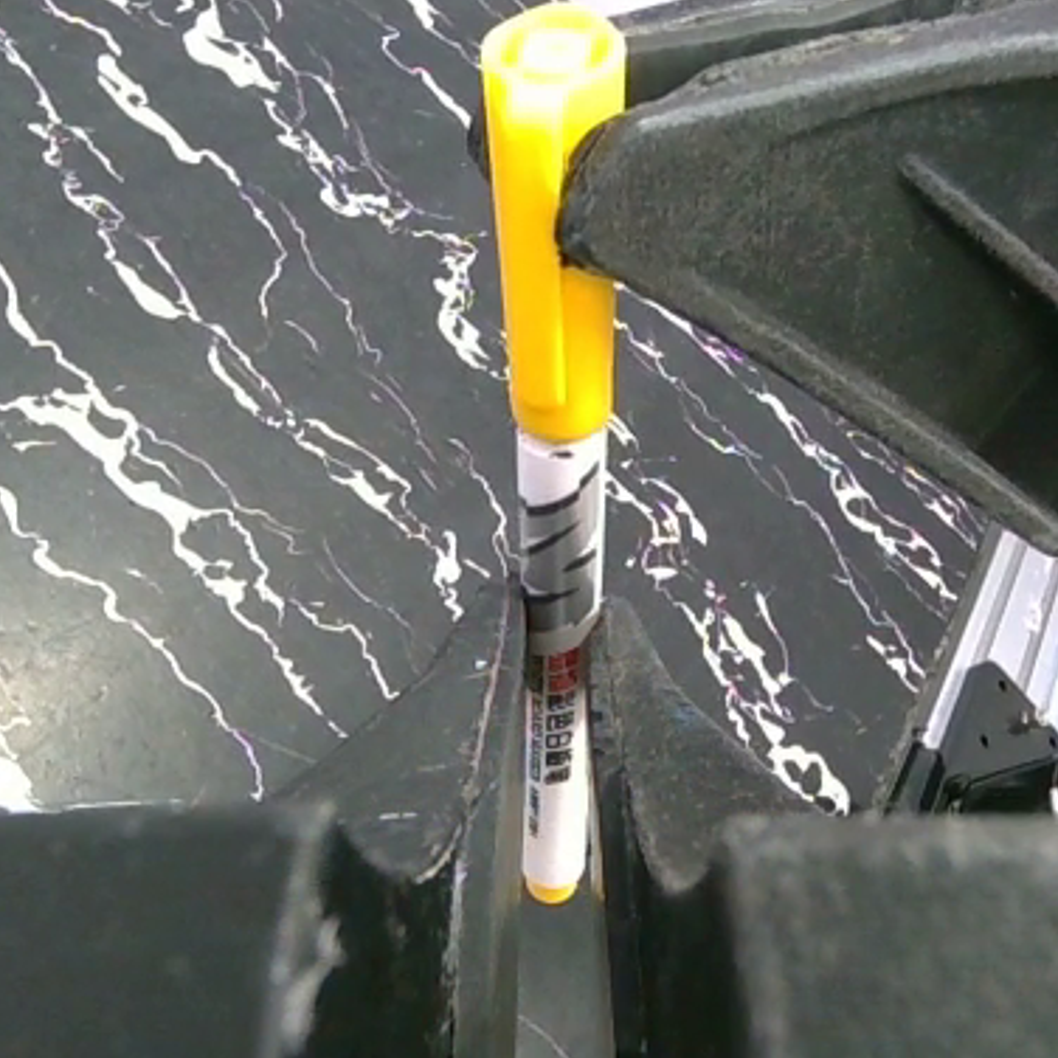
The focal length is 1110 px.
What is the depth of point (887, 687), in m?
0.504
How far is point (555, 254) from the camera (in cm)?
10.0
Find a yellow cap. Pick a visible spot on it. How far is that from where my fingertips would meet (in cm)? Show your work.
Where the fingertips would meet: at (558, 626), depth: about 14.9 cm
Yellow cap: at (555, 57), depth: about 9.4 cm
Ahead = object depth - fingertip depth = 9.4 - 14.9 = -5.5 cm
Right of the fingertips: about 0.0 cm
Down from the fingertips: about -5.5 cm
Distance = sqrt(ahead^2 + right^2 + down^2) = sqrt((-5.5)^2 + 0.0^2 + (-5.5)^2) = 7.8 cm
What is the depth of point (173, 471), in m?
0.352
